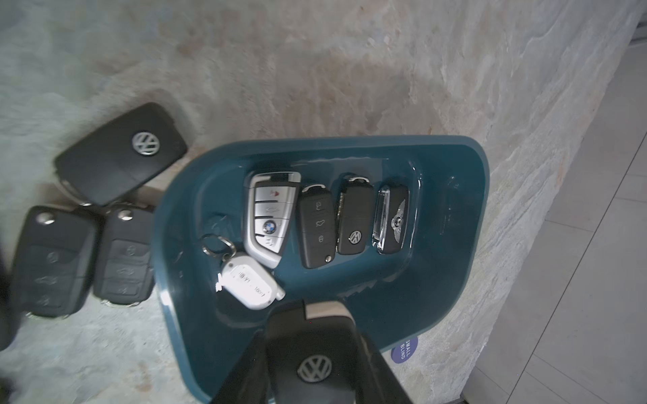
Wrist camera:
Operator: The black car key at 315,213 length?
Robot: 0.066 m
